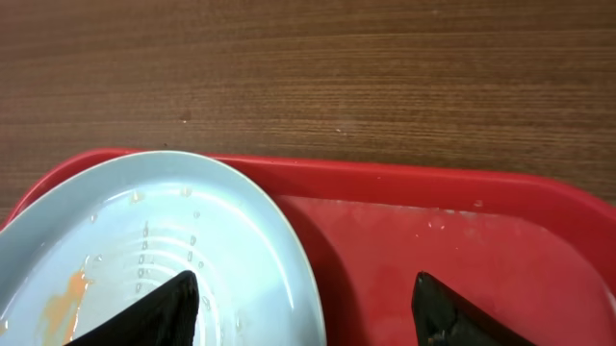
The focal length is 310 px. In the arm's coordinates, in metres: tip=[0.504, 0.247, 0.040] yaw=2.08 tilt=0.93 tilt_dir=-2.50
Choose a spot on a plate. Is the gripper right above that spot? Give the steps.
Plate: at (159, 214)
Where the gripper would land: (317, 296)
Gap right in the image ≈ -0.088 m
Gap up in the image ≈ 0.043 m
Image right, in the arm's axes = (cos(yaw), sin(yaw)) = (cos(2.08), sin(2.08)) = (-0.487, 0.873)
Image up, in the arm's axes = (-sin(yaw), cos(yaw)) = (-0.873, -0.487)
Move = gap right × image right + gap up × image up = -0.088 × (-0.487, 0.873) + 0.043 × (-0.873, -0.487) = (0.005, -0.098) m
Goal = tip + move = (0.504, 0.247) + (0.005, -0.098) = (0.509, 0.149) m
Distance to move = √(0.005² + (-0.098)²) = 0.098 m
Lined up (within 0.02 m)? 0.098 ≥ 0.02, so no
